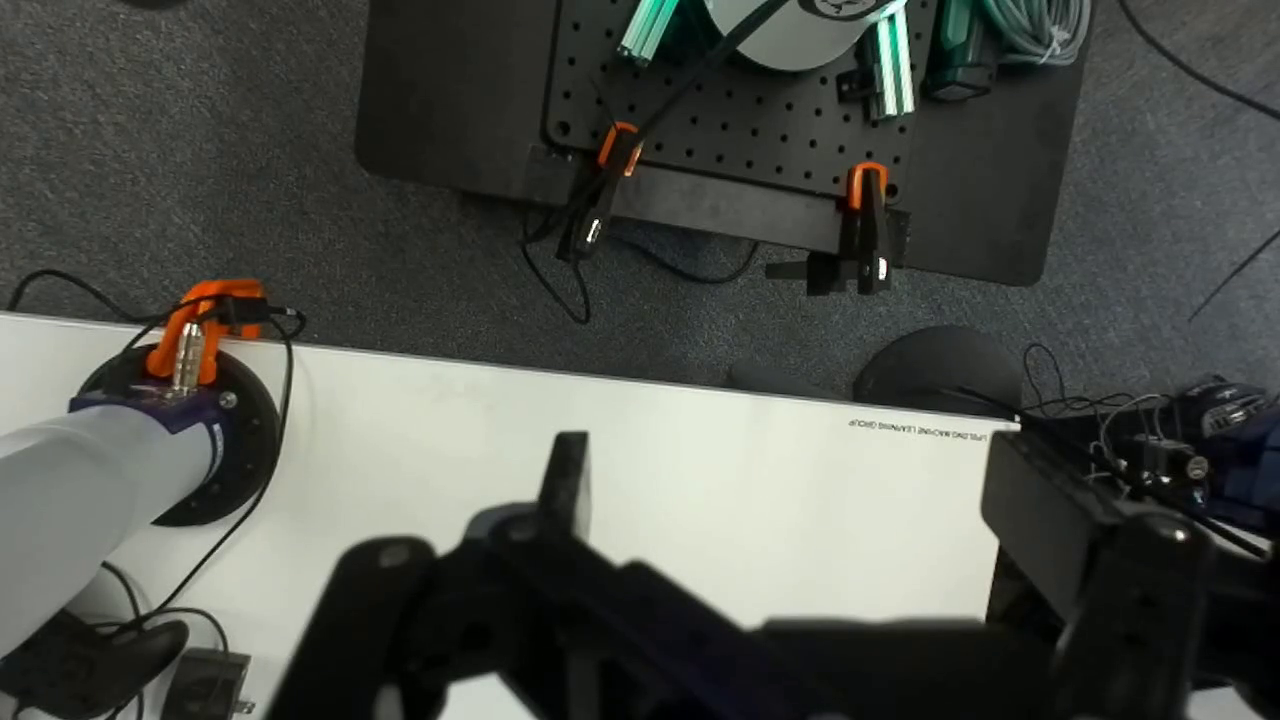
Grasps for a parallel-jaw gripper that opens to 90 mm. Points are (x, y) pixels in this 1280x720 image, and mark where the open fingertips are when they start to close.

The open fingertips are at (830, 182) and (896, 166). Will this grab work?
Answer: No

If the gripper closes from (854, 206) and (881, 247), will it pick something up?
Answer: No

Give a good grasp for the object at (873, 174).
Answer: [[843, 228], [892, 226]]

